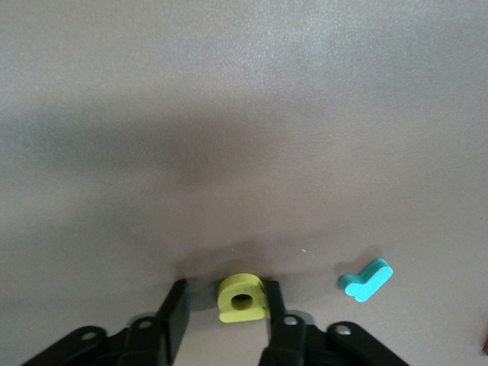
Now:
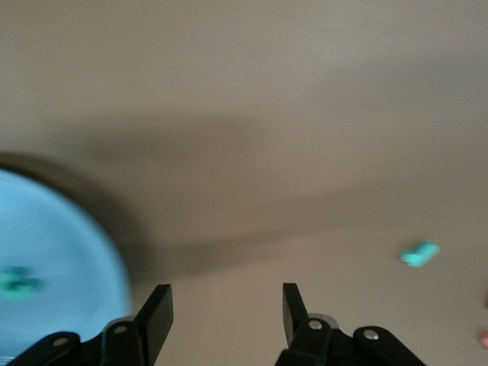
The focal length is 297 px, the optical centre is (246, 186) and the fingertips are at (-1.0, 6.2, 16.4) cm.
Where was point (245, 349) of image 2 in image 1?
out of view
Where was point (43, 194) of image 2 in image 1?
out of view
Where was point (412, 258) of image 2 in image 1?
[354, 288]
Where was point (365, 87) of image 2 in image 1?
out of view
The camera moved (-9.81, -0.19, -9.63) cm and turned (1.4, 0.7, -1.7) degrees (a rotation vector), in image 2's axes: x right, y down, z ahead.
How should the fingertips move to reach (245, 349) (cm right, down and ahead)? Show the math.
Same point in image 1: out of view, so can't triangulate
Estimated depth ≈ 27.6 cm
Right of the camera ≈ 0.0 cm
Down from the camera ≈ 15.3 cm
From the fingertips = (right, down, depth) - fingertips = (0.0, 15.3, 27.6) - (-1.0, 6.2, 16.4) = (1.0, 9.1, 11.2) cm
Between the fingers? no
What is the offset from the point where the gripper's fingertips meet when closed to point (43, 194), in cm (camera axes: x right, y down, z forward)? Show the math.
Same point in image 1: out of view, so can't triangulate
Estimated depth ≈ 20.4 cm
Right of the camera ≈ -14.1 cm
Down from the camera ≈ 0.6 cm
From the fingertips = (right, down, depth) - fingertips = (-14.1, 0.6, 20.4) - (-1.0, 6.2, 16.4) = (-13.1, -5.6, 4.0) cm
Between the fingers? no
